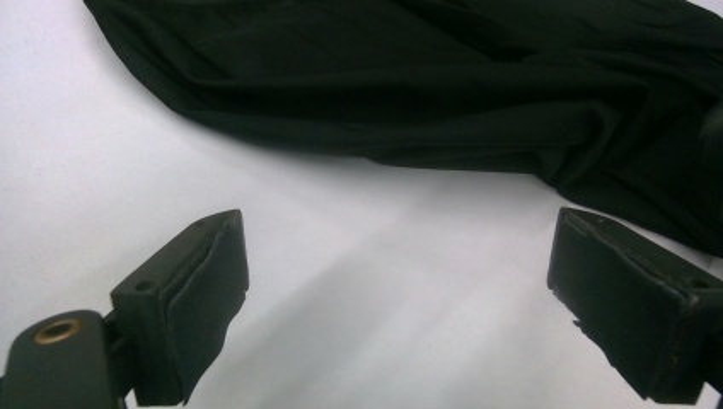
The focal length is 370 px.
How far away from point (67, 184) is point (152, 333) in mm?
124

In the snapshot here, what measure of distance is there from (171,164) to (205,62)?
5.6 cm

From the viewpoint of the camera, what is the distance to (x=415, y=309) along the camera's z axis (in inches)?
5.65

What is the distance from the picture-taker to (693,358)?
6.2 centimetres

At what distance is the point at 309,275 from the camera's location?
14.4cm

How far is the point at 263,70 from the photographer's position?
0.604ft

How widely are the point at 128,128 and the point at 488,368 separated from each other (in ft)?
0.60

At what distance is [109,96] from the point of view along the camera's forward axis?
176mm

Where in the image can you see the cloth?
(427, 84)

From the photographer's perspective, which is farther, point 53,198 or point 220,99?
point 220,99

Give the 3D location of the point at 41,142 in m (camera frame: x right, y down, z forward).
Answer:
(-0.137, -0.027, 0.157)

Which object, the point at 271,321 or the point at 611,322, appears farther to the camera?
the point at 271,321

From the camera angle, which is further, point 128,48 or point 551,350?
point 128,48

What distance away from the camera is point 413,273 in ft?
0.50

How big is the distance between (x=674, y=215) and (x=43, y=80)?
310 millimetres

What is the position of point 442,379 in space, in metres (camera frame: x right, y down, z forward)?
(0.029, 0.062, 0.131)

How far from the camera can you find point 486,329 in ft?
0.47

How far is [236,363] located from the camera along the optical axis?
0.407 feet
